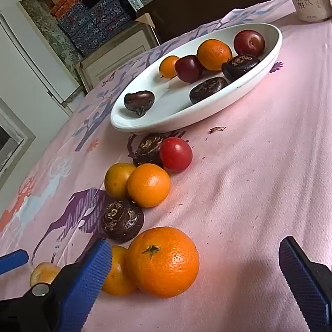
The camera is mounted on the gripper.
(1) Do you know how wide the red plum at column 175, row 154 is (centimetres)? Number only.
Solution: 2.9
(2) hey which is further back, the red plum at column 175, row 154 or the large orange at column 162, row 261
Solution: red plum
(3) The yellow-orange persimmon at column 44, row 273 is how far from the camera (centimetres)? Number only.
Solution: 17.7
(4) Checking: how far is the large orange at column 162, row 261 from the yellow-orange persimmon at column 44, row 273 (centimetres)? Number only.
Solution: 13.8
